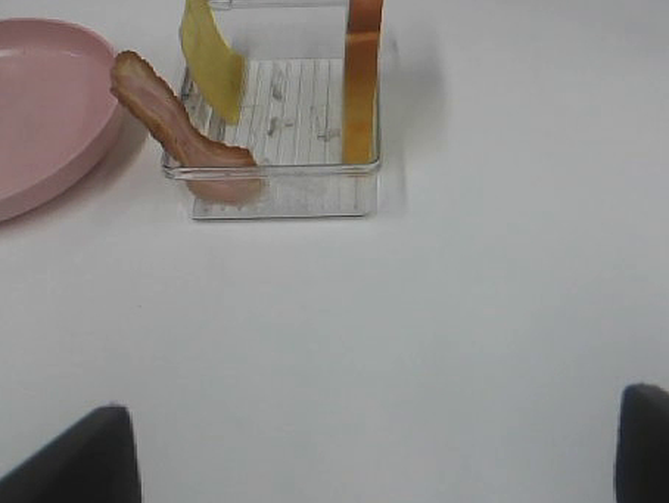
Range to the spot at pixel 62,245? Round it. 48 cm
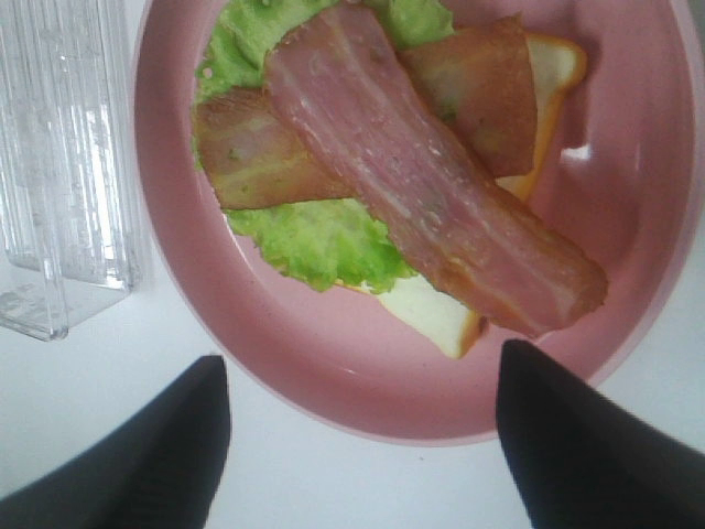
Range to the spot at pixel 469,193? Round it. 16 cm
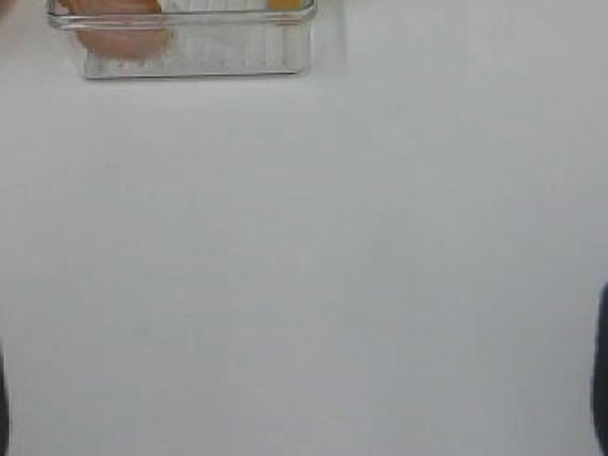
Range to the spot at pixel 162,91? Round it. 47 cm
